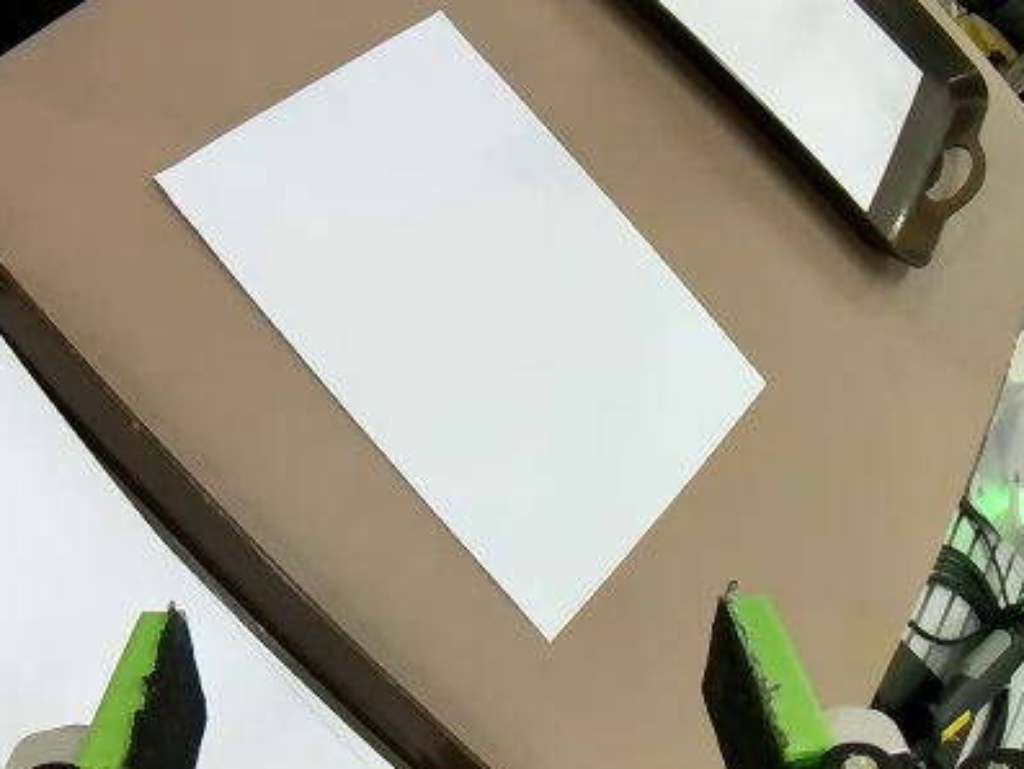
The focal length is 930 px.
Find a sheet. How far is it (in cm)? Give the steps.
Pixel: (406, 220)
Opposite edges: (294, 95), (659, 513)
Span in the image = √((659 − 294)² + (513 − 95)²) = 555 px
True span ≈ 29.4 cm
Depth = focal length × true span / span in the image = 930 × 29.4 / 555 = 49.3 cm
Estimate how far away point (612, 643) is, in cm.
44.1
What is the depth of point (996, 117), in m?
0.749
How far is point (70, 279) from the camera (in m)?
0.408
